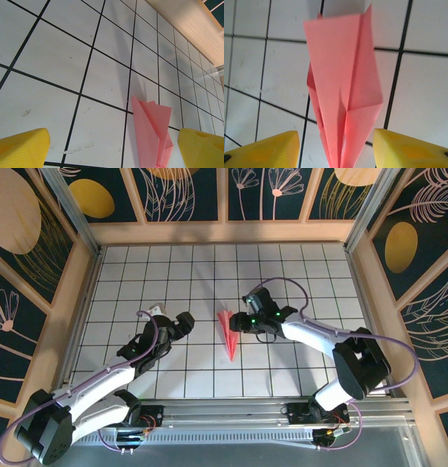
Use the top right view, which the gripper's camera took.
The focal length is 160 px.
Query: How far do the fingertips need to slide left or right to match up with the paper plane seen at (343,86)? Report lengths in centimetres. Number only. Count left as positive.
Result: -1.0
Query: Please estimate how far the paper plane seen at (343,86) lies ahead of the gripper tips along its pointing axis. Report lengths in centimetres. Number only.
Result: 7.4
